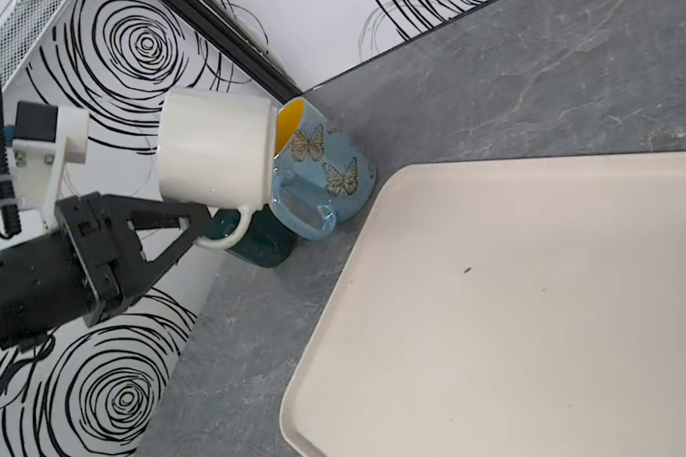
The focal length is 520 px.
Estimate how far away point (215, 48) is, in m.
0.88
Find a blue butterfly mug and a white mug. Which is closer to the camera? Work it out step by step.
Blue butterfly mug: pixel (324, 176), depth ≈ 53.5 cm
White mug: pixel (217, 129), depth ≈ 36.7 cm
Comparison: 36.7 < 53.5
Answer: white mug
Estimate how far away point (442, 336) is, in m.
0.39
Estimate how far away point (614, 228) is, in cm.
33.1
